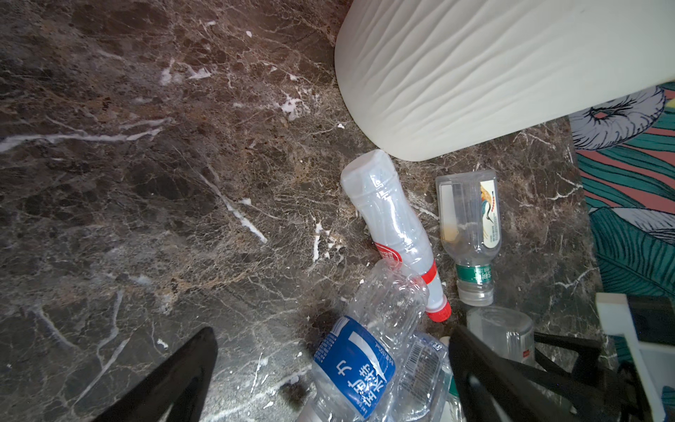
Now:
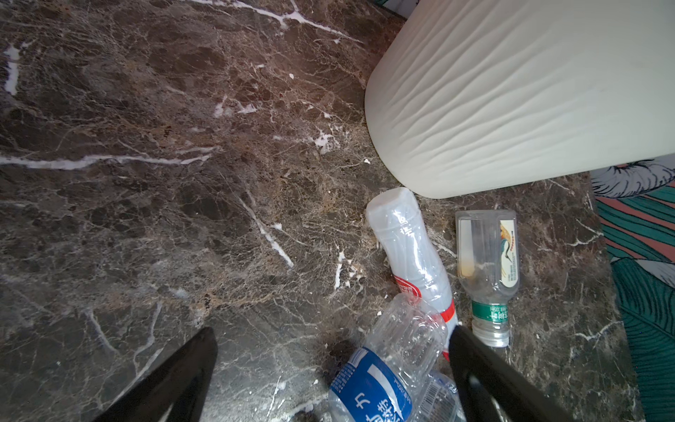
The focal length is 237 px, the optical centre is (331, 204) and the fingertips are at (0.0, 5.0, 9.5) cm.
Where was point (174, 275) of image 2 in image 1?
[134, 262]
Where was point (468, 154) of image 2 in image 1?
[443, 107]
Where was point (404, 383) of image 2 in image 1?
[386, 346]
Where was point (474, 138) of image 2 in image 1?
[448, 87]
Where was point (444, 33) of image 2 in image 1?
out of view
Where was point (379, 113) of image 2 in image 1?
[350, 71]
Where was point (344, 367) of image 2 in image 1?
[326, 337]
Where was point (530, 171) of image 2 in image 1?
[508, 119]
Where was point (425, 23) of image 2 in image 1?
out of view
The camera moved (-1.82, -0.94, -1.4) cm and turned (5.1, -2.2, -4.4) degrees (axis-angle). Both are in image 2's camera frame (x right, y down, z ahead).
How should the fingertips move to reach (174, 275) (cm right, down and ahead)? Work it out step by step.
In image 1: (134, 262)
Lens distortion: small
Corrected for the turn = (134, 262) rotated by (-5.1, 2.2, 4.4) degrees = (140, 268)
Parallax in x = 140 − 174 = -34 px
Pixels from centre = 140 − 331 = -191 px
Depth = (focal length × move right − pixels from centre × move ahead) / parallax = (237 × (-1.82) − (-191) × (-1.4)) / (-34) = (-431.34 − 267.4) / (-34) = -698.74 / (-34) = 20.6 cm
Right of the camera ≈ -13.6 cm
Down from the camera ≈ 5.8 cm
From the fingertips = (right, down, depth) − fingertips = (-13.6, 5.8, 20.6) − (0.0, 5.0, 9.5) = (-13.6, 0.8, 11.1) cm
Between the fingers? no
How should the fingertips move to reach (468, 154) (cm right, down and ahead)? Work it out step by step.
In image 1: (443, 107)
Lens distortion: small, but non-square pixels can throw off triangulation
Depth by eye ≈ 22.8 cm
Right of the camera ≈ 13.2 cm
Down from the camera ≈ -4.5 cm
From the fingertips = (right, down, depth) − fingertips = (13.2, -4.5, 22.8) − (0.0, 5.0, 9.5) = (13.2, -9.5, 13.3) cm
Between the fingers? no
